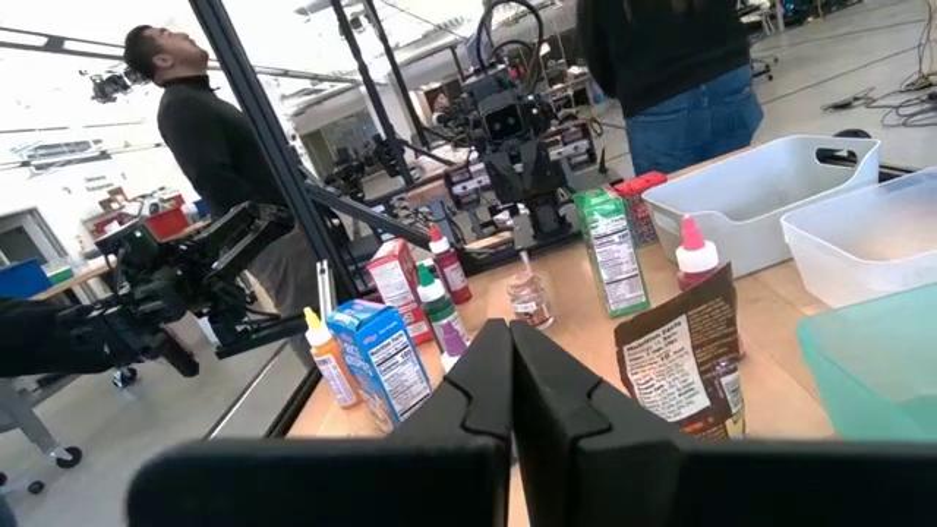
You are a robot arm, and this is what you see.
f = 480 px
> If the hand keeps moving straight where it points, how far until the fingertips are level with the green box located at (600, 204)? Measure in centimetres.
35.0 cm.
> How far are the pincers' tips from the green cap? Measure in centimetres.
40.2 cm.
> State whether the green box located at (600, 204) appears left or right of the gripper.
Right.
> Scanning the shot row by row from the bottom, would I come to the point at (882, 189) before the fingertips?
No.
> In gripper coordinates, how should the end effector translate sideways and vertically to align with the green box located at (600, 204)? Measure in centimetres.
11.8 cm to the right, 5.3 cm down.
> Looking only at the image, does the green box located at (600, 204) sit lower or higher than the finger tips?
Higher.
